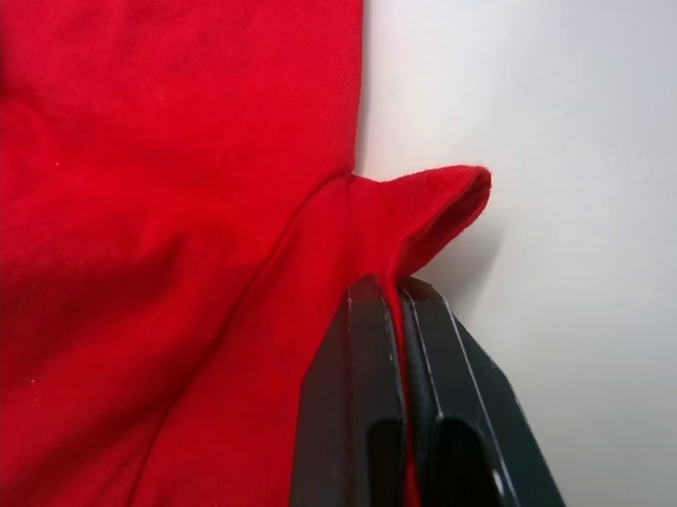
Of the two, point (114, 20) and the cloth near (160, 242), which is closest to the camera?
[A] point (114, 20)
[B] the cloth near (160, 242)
B
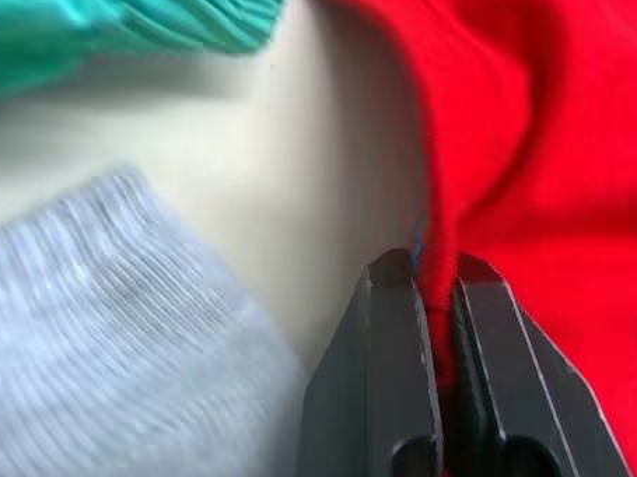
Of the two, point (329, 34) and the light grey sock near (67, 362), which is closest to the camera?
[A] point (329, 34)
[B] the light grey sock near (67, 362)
B
